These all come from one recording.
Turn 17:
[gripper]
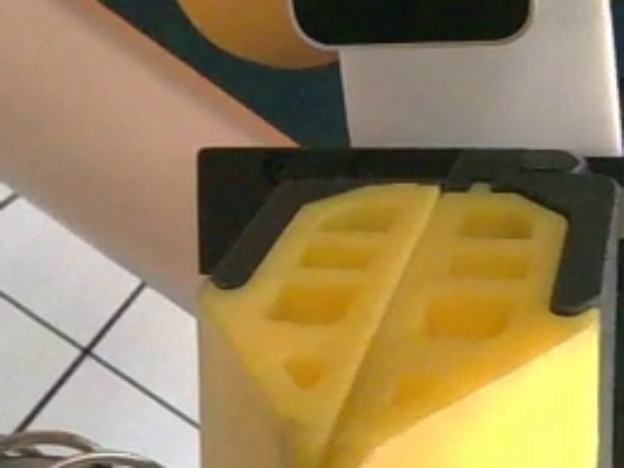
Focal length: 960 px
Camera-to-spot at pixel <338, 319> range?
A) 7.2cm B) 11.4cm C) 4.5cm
B
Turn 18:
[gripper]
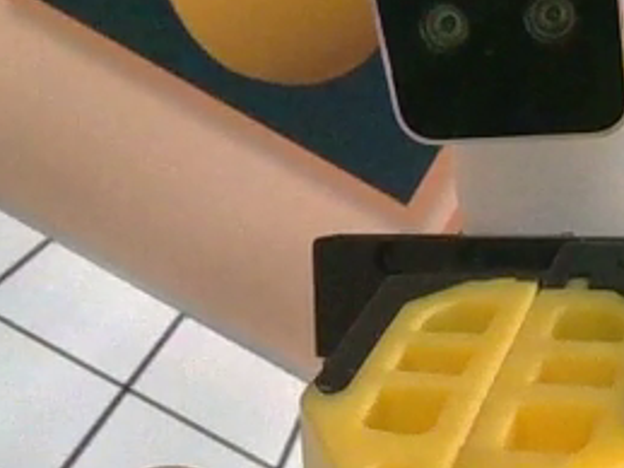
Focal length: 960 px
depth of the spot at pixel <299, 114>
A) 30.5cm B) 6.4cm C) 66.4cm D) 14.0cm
C
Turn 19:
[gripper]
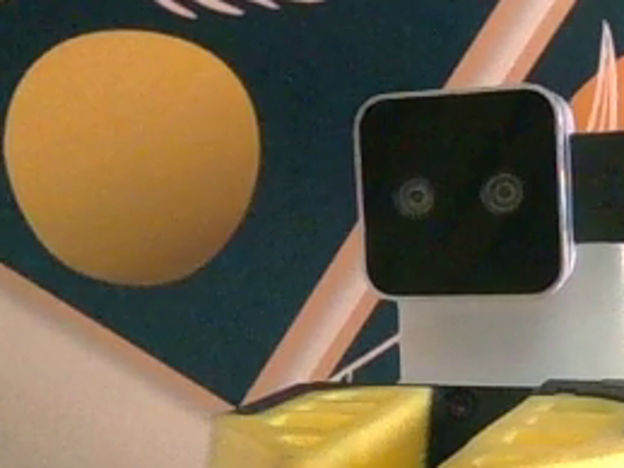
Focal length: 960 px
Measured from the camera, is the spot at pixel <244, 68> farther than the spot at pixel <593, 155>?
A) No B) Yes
B
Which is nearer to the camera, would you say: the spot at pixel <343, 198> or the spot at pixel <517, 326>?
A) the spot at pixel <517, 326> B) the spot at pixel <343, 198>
A
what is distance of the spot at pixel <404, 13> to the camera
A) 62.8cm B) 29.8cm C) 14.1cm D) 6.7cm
A
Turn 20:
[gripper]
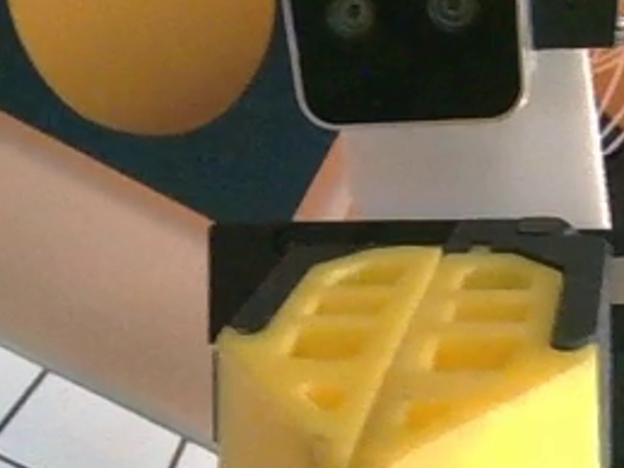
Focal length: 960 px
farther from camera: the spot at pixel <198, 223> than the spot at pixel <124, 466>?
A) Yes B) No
A
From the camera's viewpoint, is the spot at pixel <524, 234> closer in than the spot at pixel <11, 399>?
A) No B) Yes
B
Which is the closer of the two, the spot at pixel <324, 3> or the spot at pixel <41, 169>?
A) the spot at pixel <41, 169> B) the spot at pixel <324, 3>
B
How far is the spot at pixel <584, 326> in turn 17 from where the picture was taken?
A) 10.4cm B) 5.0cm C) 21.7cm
A
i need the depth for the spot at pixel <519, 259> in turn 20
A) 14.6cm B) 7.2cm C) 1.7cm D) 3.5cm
A
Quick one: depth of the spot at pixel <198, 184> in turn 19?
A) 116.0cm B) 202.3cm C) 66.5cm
C
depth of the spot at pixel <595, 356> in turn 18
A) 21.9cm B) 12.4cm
B
